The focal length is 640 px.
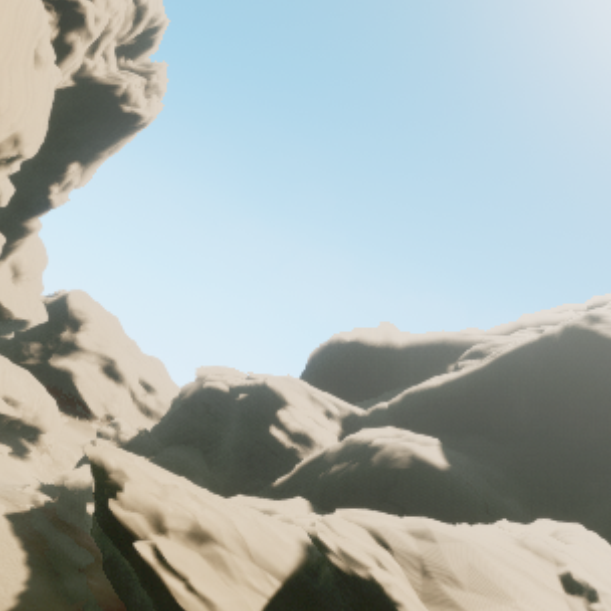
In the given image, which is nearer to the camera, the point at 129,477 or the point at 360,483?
the point at 129,477

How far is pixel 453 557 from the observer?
2268 centimetres

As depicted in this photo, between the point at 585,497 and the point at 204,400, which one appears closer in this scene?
the point at 585,497

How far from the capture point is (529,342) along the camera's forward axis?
6001cm

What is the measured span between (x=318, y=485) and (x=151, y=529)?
90.5 ft

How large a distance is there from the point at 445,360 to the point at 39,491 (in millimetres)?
42601

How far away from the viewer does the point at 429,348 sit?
7664 centimetres

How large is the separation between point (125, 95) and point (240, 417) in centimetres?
3037

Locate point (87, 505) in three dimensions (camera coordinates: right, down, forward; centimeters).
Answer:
(-1677, 1478, 4981)

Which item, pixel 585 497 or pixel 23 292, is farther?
pixel 23 292

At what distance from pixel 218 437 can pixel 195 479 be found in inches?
342

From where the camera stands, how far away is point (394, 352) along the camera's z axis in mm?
80958

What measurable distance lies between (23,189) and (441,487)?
141 ft

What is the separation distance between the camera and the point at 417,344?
78.3 metres

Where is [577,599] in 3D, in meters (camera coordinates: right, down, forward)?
(7.52, 8.20, 22.84)

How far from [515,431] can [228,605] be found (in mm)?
40432

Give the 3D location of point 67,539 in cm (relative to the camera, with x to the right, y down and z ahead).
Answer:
(-1789, 1694, 4885)

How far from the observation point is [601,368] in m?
56.2

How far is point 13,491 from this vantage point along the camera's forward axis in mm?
54028

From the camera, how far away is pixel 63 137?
180 ft

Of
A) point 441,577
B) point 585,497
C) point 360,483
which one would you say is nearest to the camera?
point 441,577

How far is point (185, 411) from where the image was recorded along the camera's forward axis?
2655 inches

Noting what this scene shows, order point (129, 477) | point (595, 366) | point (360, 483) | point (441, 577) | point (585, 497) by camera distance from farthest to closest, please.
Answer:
point (595, 366), point (585, 497), point (360, 483), point (129, 477), point (441, 577)
